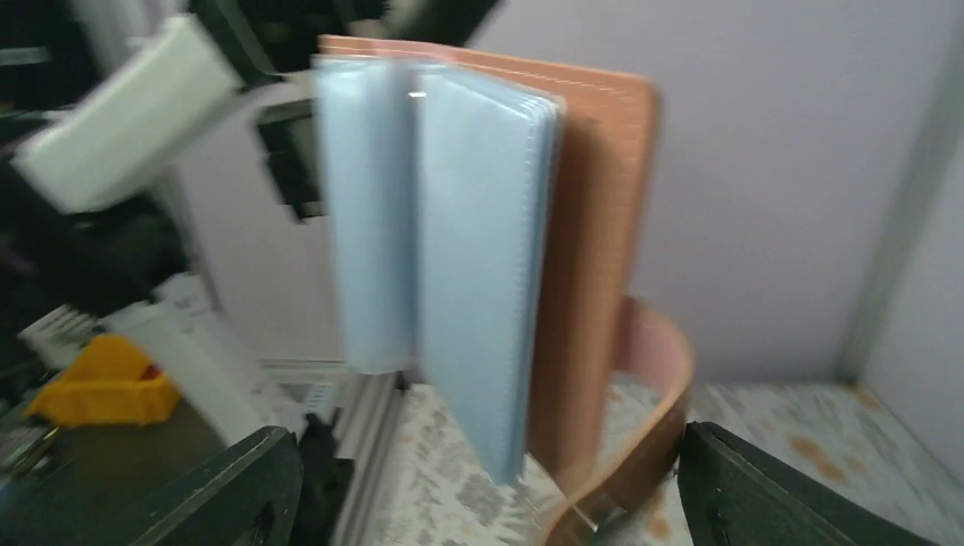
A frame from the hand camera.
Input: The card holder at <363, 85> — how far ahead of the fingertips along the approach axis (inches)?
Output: 2.2 in
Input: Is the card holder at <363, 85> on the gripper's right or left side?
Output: Left
